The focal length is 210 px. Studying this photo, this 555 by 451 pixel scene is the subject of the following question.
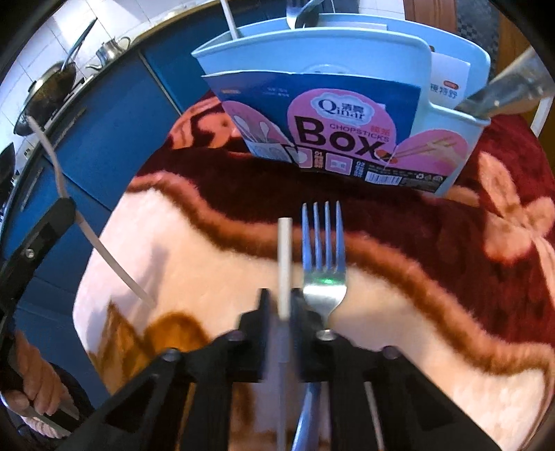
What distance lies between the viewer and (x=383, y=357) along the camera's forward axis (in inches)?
2.54

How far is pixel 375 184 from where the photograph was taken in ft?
0.456

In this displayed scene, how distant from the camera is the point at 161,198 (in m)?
0.199

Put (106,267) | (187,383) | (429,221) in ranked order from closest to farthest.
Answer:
(187,383) < (429,221) < (106,267)

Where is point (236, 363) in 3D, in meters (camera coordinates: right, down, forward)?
(-0.016, 0.046, 0.069)

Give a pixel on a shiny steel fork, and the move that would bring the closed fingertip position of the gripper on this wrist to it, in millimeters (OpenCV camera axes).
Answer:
(325, 291), offset (26, -7, -11)

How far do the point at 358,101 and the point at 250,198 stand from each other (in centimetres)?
10.7

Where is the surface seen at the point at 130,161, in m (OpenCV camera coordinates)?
(-0.453, -0.243, 0.503)

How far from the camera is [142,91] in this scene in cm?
39.3

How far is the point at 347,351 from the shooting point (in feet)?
0.226

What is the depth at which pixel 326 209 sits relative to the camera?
12.9 centimetres

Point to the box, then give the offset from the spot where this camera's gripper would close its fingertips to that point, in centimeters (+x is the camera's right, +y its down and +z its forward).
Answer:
(312, 58), offset (1.5, -12.5, -5.5)

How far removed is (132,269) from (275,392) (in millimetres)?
170

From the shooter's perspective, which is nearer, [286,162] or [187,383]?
[187,383]

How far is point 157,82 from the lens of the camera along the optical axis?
409 millimetres

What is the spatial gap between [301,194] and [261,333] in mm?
101

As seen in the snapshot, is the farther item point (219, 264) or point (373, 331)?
point (219, 264)

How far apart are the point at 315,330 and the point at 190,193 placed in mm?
162

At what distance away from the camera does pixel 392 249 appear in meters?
0.117

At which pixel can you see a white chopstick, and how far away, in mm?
[284, 263], 129 mm
